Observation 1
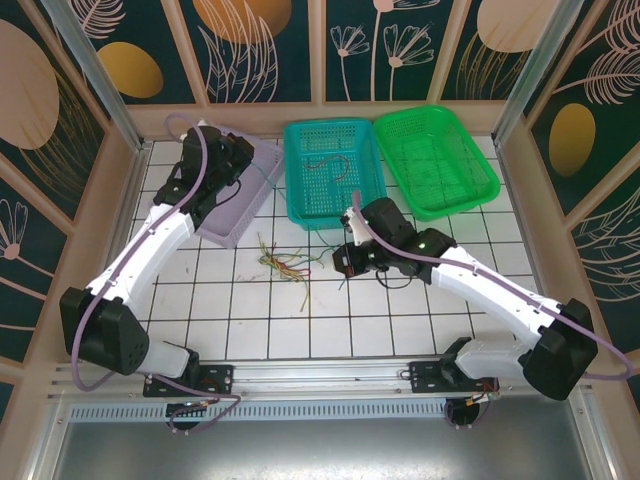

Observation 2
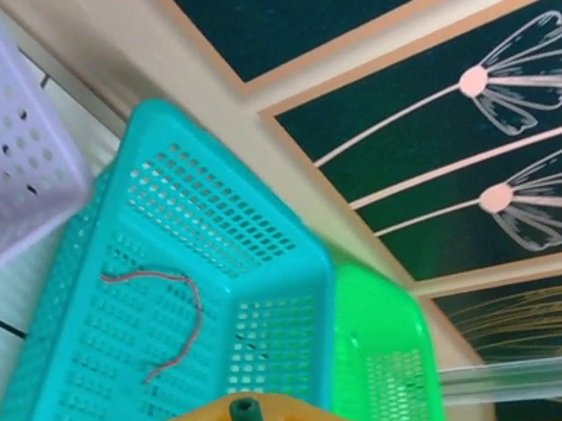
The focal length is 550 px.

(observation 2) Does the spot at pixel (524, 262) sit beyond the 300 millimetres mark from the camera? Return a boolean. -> True
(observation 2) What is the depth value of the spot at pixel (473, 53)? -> About 429 millimetres.
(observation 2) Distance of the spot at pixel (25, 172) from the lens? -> About 356 millimetres.
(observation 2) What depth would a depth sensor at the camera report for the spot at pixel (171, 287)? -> About 490 millimetres.
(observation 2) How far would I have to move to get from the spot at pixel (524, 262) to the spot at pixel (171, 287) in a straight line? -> About 396 millimetres.
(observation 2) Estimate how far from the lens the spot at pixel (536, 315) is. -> About 716 millimetres.
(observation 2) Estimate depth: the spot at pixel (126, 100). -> About 506 millimetres.
